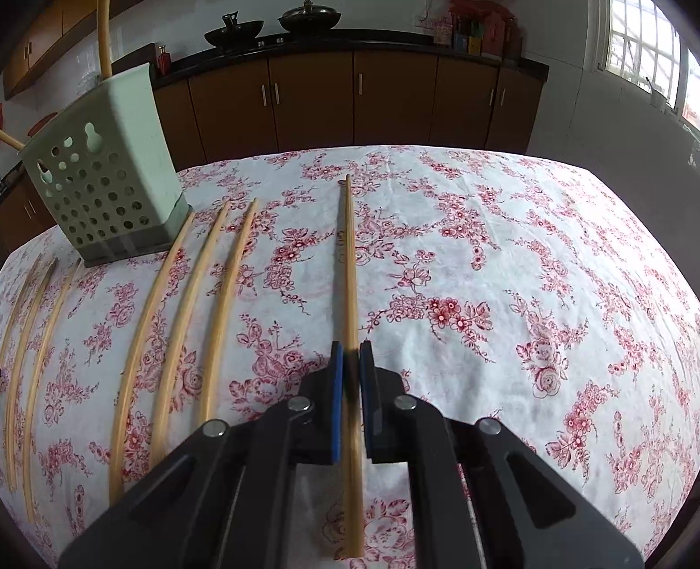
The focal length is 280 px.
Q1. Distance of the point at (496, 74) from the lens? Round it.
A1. 39 inches

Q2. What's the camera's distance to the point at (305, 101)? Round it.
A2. 41 inches

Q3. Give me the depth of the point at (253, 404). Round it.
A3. 4 inches

